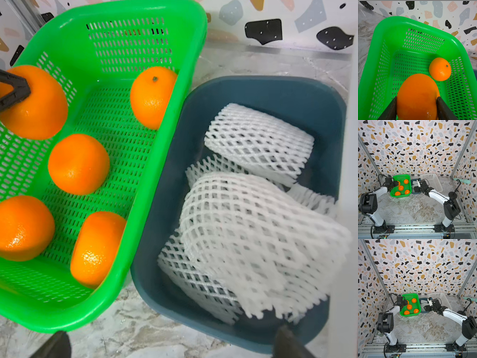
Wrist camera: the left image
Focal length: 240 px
To line up with the oranges at (19, 226), the gripper must shift left.
Looking down the gripper's axis, the fingertips are behind the oranges at (19, 226) by 17.4 cm.
